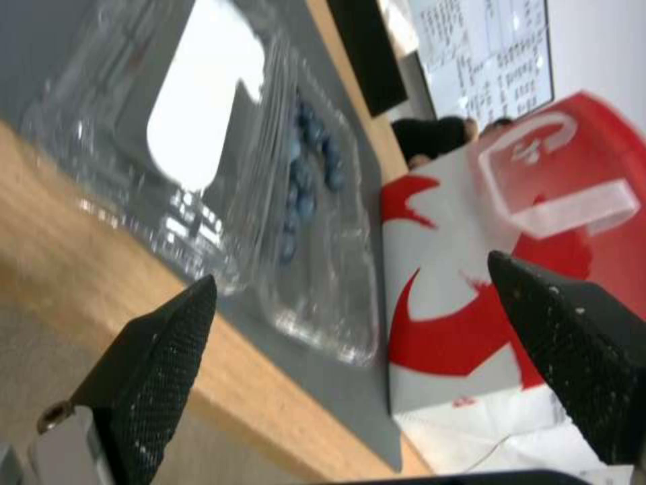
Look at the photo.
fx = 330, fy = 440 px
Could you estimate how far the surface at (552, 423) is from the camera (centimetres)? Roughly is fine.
31 cm.

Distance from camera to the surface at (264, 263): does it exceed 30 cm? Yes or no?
No.

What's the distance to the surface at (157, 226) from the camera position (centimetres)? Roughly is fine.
15 cm.

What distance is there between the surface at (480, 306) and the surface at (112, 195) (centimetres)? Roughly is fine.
33 cm.

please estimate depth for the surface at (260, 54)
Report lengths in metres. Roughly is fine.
0.23 m.

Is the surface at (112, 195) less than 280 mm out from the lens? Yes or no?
Yes.

